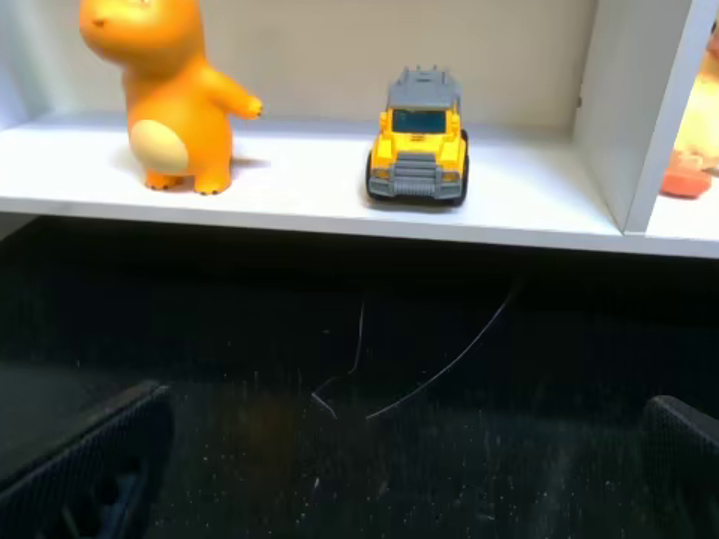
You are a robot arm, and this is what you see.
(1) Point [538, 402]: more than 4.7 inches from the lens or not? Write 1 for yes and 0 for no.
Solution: 1
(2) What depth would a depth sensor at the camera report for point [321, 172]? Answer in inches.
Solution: 14.3
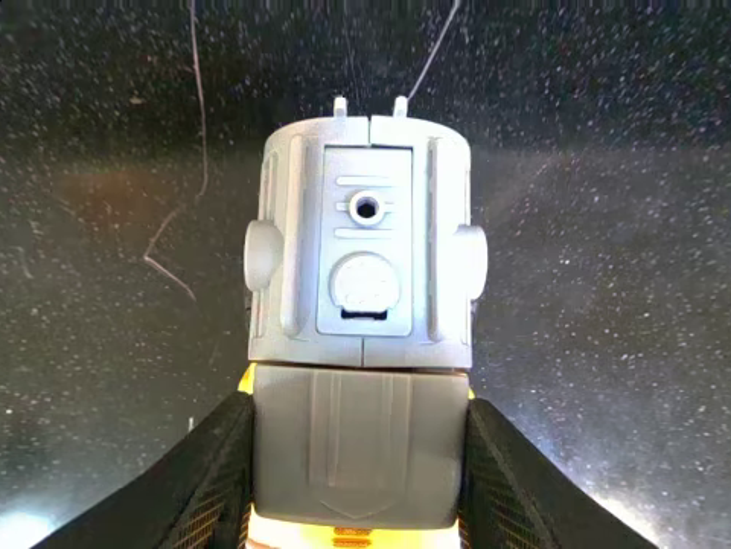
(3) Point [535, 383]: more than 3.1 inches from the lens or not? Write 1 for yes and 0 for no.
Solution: 1
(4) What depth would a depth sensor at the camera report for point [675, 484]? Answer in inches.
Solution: 6.7
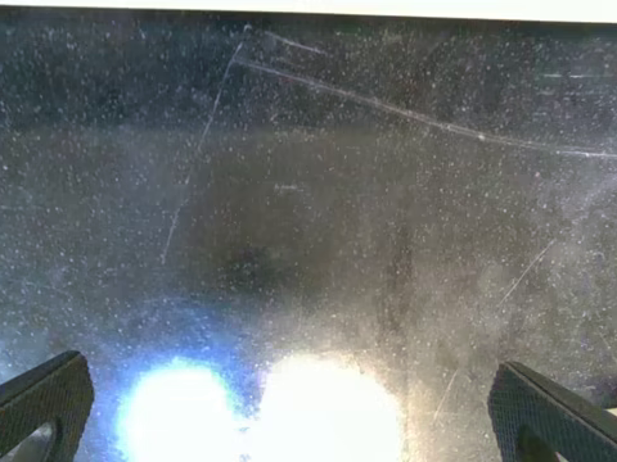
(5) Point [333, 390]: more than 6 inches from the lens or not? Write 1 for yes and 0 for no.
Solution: 1
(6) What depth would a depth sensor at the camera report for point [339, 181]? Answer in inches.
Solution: 9.4
